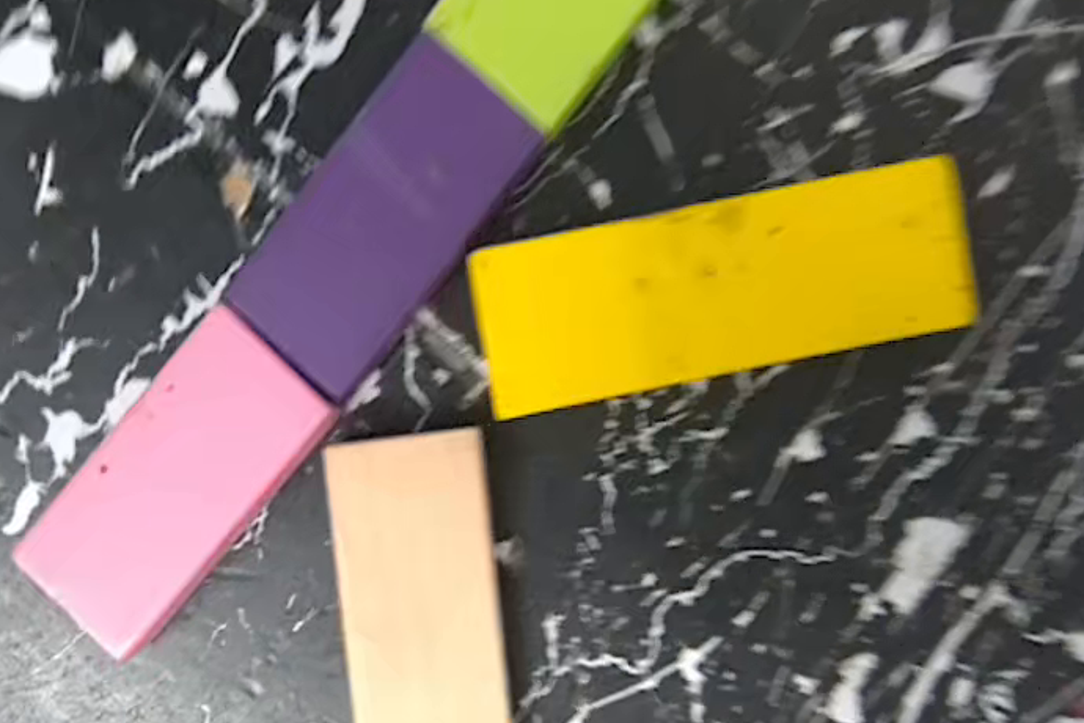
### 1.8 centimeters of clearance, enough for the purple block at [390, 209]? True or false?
false

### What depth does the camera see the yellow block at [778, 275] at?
19.3 centimeters

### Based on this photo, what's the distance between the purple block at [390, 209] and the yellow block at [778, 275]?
7.2 centimeters

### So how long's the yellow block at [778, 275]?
9.0 centimeters

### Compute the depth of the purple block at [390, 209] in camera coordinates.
19.3 centimeters

